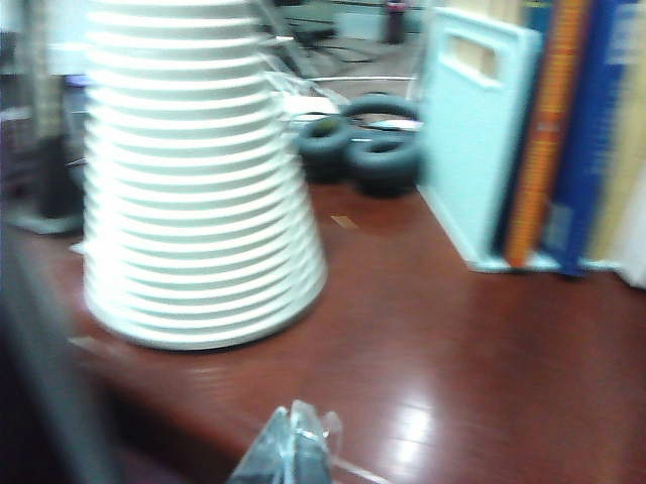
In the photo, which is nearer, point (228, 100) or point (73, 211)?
point (228, 100)

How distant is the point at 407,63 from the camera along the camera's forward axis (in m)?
1.178

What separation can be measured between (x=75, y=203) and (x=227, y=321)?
0.220 m

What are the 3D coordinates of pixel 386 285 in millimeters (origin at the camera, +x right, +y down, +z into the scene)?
(42, 33, 354)

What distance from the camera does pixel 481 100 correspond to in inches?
14.15

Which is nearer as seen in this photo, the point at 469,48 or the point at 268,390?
the point at 268,390

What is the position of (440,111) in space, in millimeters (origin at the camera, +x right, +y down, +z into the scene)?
(106, -128, 446)

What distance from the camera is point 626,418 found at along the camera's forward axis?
0.253 m

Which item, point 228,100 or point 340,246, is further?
point 340,246

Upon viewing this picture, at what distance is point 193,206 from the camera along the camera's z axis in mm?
259

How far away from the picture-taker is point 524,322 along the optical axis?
1.056ft

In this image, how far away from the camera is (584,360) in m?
0.291

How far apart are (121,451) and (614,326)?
32.4 cm

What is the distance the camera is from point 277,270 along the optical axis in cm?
29.9

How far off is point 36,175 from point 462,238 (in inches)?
14.31

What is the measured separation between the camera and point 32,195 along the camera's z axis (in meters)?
0.394

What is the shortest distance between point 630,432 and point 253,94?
0.915 feet

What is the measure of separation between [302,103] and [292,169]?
1.755 ft

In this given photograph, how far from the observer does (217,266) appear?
0.274m

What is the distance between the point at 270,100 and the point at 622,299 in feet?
0.968

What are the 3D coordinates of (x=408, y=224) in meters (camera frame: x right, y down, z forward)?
(0.074, -0.018, 0.440)
